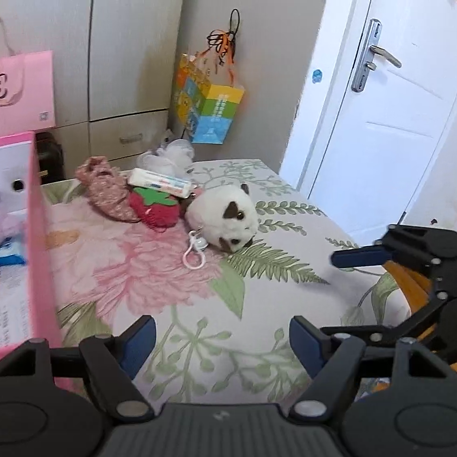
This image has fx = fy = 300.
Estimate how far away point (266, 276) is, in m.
0.35
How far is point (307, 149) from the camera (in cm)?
76.6
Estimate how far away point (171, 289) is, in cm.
31.1
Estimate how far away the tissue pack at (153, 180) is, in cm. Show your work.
Physical size ≈ 8.2 cm
Endpoints: (129, 175), (191, 190)
Size in pixels = sqrt((191 - 129)^2 + (190 - 175)^2) = 64 px
Depth = focal length * physical size / size in pixels = 300 * 8.2 / 64 = 38.4 cm
